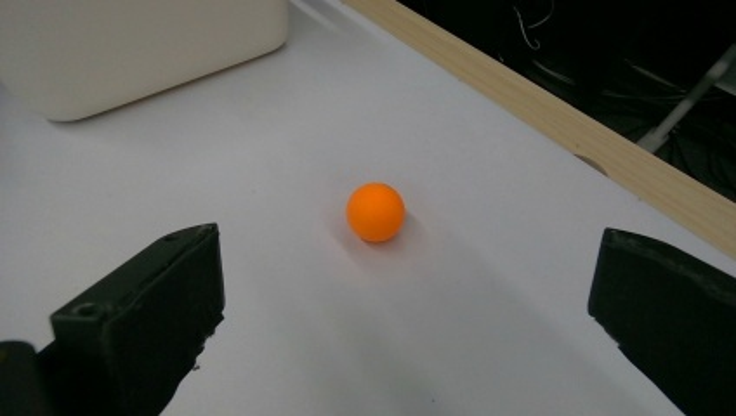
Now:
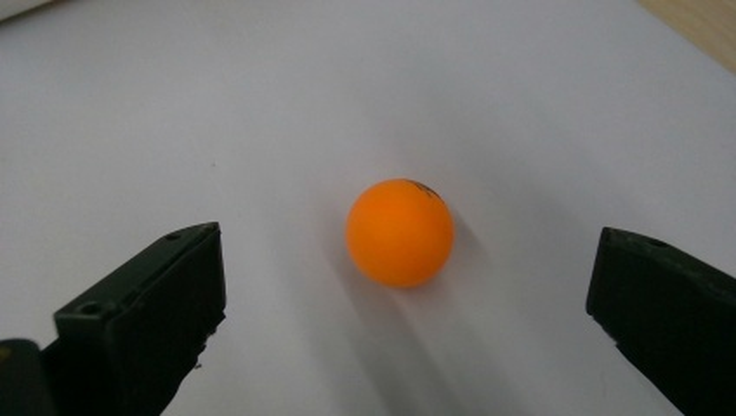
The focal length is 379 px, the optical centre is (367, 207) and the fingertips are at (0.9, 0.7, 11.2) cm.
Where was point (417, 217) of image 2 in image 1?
[387, 201]
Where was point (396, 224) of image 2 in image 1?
[377, 202]
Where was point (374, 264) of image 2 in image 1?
[363, 228]
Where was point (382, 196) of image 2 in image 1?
[367, 191]
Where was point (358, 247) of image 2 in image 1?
[354, 219]
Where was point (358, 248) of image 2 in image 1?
[354, 220]
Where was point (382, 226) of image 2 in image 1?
[369, 204]
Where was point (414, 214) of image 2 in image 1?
[385, 199]
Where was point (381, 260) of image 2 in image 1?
[368, 223]
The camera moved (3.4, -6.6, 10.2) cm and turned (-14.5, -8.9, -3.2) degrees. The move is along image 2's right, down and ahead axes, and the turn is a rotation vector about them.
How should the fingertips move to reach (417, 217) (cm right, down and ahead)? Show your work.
In image 1: (387, 201)
Lens distortion: small
Without the rotation = (387, 201) rotated by (14.5, 8.9, 3.2) degrees = (452, 104)
Parallax in y = 104 - 217 = -113 px
Pixels from centre = 104 - 207 = -103 px
Depth = (focal length * move down - pixels from centre * move ahead) / parallax = (379 * (-6.6) - (-103) * 10.2) / (-113) = (-2501.4 - (-1050.6)) / (-113) = -1450.8 / (-113) = 12.8 cm
Right of the camera = (x - centre x) * depth / focal length = (417 - 367) * 12.8 / 379 = 1.7 cm
Down from the camera = (y - centre y) * depth / focal length = (217 - 207) * 12.8 / 379 = 0.3 cm
Offset = (right, down, depth) - fingertips = (1.7, 0.3, 12.8) - (0.9, 0.7, 11.2) = (0.8, -0.4, 1.6) cm
If I closed now, would that point be between the fingertips? no
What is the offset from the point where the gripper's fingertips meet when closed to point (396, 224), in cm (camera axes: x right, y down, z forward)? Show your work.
In image 1: (377, 202)
Lens distortion: small
Without the rotation = (377, 202) rotated by (14.5, 8.9, 3.2) degrees = (441, 105)
Parallax in y = 105 - 224 = -119 px
Pixels from centre = 105 - 207 = -102 px
Depth = (focal length * move down - pixels from centre * move ahead) / parallax = (379 * (-6.6) - (-102) * 10.2) / (-119) = (-2501.4 - (-1040.4)) / (-119) = -1461 / (-119) = 12.3 cm
Right of the camera = (x - centre x) * depth / focal length = (396 - 367) * 12.3 / 379 = 0.9 cm
Down from the camera = (y - centre y) * depth / focal length = (224 - 207) * 12.3 / 379 = 0.6 cm
Offset = (right, down, depth) - fingertips = (0.9, 0.6, 12.3) - (0.9, 0.7, 11.2) = (0.0, -0.1, 1.1) cm
If I closed now, would that point be between the fingertips? maybe
